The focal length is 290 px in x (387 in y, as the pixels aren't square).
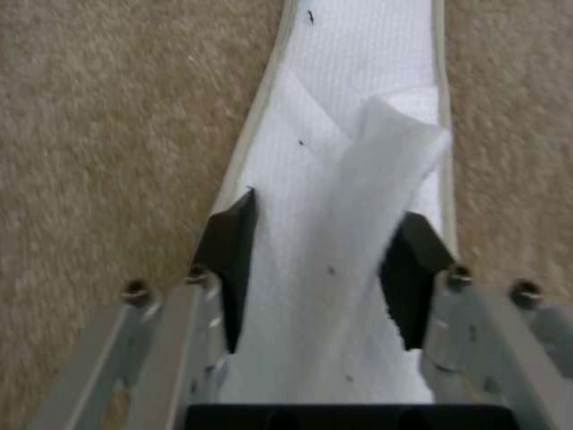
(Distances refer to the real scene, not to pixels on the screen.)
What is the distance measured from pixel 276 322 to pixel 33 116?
0.143 meters

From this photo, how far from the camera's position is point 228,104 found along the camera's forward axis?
0.153 m

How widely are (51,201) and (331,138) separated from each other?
0.135 m

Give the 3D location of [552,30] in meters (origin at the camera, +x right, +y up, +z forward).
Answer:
(0.158, 0.082, 0.172)

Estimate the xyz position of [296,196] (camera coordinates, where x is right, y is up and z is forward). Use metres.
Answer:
(0.004, 0.006, 0.137)

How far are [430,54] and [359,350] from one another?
0.128 metres

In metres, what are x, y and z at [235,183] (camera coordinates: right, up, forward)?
(-0.025, 0.011, 0.142)

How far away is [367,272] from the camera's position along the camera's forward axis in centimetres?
11.9

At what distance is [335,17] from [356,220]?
9.6 centimetres

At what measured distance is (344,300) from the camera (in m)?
0.124

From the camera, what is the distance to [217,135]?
0.488 feet

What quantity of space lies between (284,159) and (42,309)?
0.388ft

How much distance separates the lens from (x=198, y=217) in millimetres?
139

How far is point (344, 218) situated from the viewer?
0.130 metres

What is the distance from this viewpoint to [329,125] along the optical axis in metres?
0.149

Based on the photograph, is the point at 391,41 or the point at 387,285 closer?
the point at 387,285

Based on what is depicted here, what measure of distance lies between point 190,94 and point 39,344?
0.357 feet

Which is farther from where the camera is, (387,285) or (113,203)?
(113,203)

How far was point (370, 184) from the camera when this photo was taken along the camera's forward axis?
126mm

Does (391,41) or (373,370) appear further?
(391,41)

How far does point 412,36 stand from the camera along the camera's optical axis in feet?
0.542
